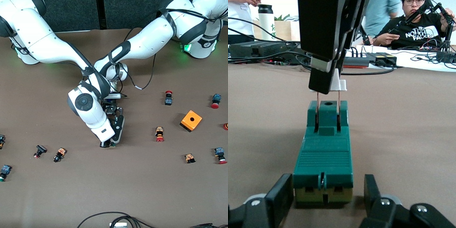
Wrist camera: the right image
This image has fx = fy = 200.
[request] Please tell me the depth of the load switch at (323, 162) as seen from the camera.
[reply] Roughly 0.15 metres.
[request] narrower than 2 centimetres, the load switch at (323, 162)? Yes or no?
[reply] No.
